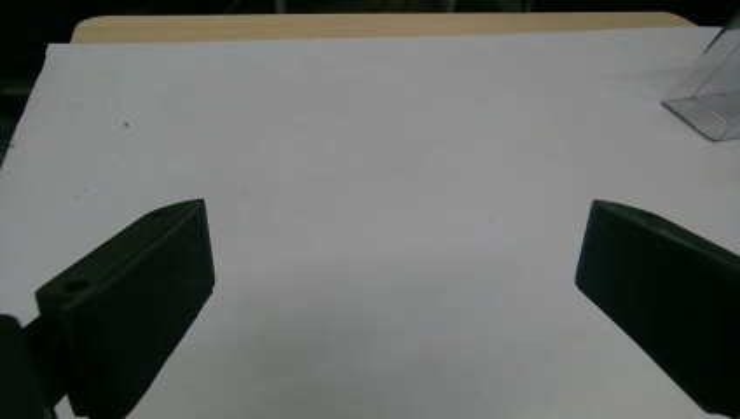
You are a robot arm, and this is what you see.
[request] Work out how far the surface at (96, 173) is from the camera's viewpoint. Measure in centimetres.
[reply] About 21.6 centimetres from the camera.
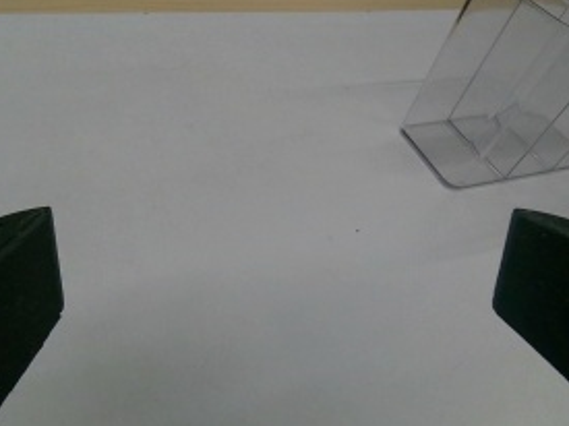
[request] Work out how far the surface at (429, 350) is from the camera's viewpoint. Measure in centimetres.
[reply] About 20.0 centimetres from the camera.
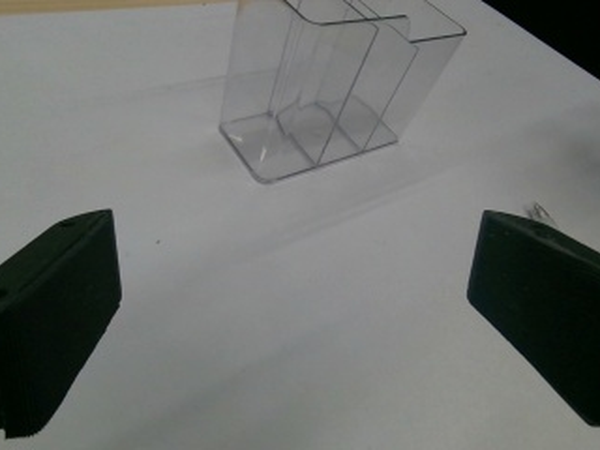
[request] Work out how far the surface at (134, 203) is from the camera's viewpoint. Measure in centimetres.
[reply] About 21.4 centimetres from the camera.
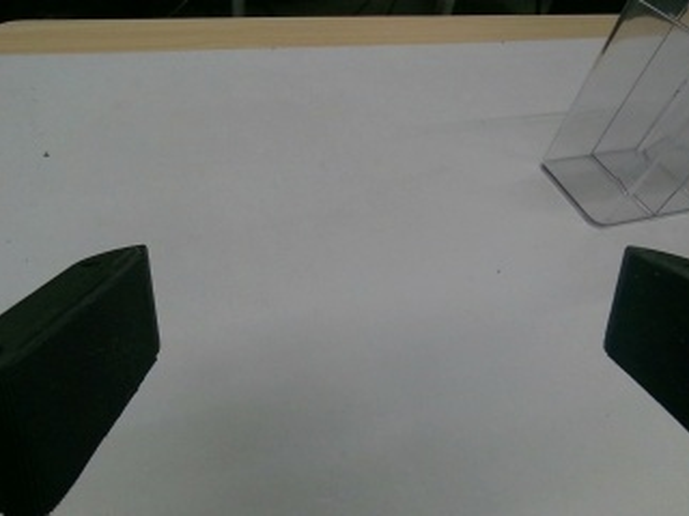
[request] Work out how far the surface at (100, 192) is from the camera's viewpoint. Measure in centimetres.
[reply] About 23.4 centimetres from the camera.
